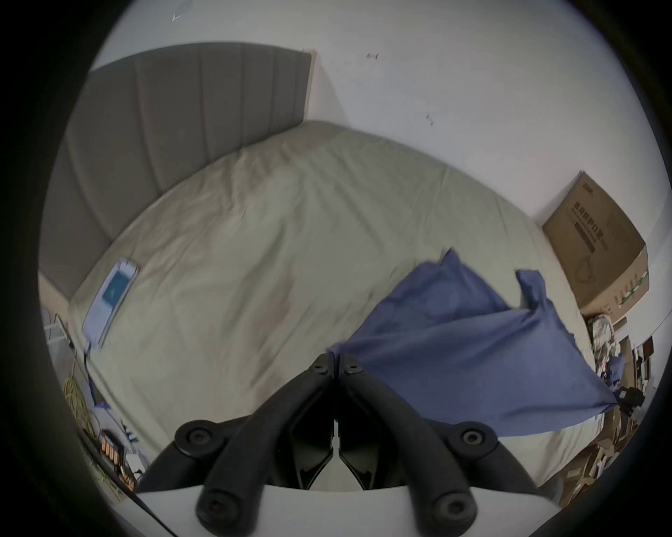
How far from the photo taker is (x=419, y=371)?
0.207 metres

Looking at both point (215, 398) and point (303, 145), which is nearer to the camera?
point (215, 398)

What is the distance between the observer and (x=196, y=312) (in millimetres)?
199

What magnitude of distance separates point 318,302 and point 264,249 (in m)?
0.112

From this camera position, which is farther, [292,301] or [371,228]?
[371,228]

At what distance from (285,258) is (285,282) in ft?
0.131

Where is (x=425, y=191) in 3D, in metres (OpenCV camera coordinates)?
(0.249, -0.219, 0.494)

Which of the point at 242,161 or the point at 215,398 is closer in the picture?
the point at 215,398

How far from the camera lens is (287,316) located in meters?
0.221

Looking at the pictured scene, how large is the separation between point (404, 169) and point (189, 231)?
60.1cm

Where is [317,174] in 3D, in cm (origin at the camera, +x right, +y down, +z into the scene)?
(-4.4, -21.8, 42.6)

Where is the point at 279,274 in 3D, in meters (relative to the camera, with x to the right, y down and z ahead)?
(-0.074, 0.007, 0.253)

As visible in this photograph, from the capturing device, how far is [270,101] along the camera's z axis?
503mm

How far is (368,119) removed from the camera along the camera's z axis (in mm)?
766

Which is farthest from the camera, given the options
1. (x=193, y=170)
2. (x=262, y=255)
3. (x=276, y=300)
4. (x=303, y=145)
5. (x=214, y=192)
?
(x=303, y=145)

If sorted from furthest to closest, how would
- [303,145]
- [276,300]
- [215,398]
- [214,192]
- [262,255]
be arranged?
[303,145], [214,192], [262,255], [276,300], [215,398]

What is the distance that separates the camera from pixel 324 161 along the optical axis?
0.480 metres

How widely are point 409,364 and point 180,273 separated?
324 millimetres

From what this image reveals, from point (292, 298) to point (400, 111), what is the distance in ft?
3.110

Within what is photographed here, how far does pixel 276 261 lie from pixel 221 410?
19.8 centimetres

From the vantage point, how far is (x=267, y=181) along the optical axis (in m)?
0.380

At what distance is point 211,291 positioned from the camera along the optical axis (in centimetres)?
21.9

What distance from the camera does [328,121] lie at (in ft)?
2.709
